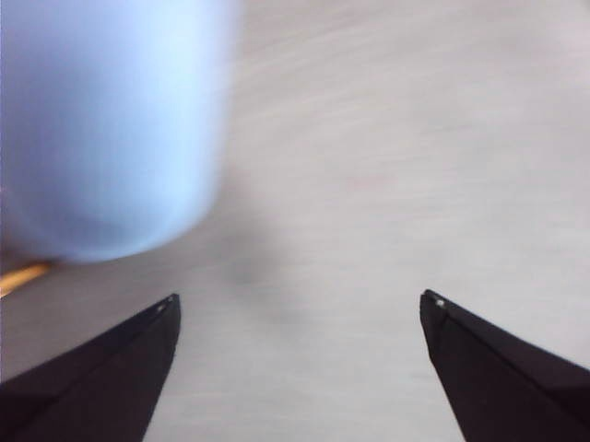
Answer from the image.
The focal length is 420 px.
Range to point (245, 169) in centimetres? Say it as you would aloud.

twenty-six centimetres

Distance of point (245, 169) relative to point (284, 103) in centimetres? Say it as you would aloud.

six centimetres

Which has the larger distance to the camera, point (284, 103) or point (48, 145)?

point (284, 103)

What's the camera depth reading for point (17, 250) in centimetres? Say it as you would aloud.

twenty centimetres

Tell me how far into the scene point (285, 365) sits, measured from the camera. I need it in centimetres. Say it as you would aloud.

twenty-three centimetres

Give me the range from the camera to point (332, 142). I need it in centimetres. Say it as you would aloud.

twenty-nine centimetres

